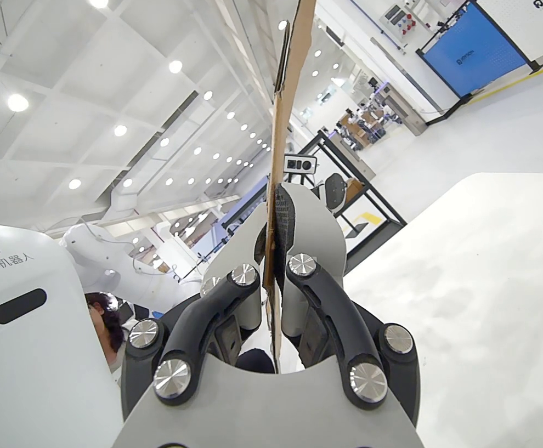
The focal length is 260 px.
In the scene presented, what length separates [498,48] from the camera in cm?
247.8

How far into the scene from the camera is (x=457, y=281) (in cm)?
40.0

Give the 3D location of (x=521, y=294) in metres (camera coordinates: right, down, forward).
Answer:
(0.301, 0.088, 0.294)

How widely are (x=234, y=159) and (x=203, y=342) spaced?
20.186ft

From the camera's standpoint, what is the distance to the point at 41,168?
10.650 feet

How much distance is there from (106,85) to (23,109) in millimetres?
893

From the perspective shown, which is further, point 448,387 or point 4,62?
point 4,62

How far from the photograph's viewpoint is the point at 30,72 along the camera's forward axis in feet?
7.828

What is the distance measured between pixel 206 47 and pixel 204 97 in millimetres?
841

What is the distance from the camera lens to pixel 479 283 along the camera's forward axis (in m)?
0.360

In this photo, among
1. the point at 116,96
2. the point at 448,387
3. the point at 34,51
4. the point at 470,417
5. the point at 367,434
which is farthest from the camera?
the point at 116,96

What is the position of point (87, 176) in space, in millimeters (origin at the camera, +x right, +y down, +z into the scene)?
(-2748, -700, 3908)

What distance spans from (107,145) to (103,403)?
4260 millimetres

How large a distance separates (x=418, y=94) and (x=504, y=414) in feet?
14.840

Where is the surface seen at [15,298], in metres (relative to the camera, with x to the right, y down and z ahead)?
(-0.318, 0.092, 0.331)

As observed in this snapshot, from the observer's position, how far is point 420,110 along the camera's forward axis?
394.8 centimetres

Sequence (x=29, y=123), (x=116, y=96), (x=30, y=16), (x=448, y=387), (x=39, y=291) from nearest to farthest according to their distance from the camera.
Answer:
(x=448, y=387)
(x=39, y=291)
(x=30, y=16)
(x=29, y=123)
(x=116, y=96)

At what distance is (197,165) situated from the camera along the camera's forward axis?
573.2 cm

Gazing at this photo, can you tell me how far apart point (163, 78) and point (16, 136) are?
1855 mm

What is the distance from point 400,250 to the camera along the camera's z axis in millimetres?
620

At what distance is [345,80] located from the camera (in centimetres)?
503.4

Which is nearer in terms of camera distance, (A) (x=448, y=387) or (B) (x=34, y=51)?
(A) (x=448, y=387)

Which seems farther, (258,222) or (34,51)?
(34,51)
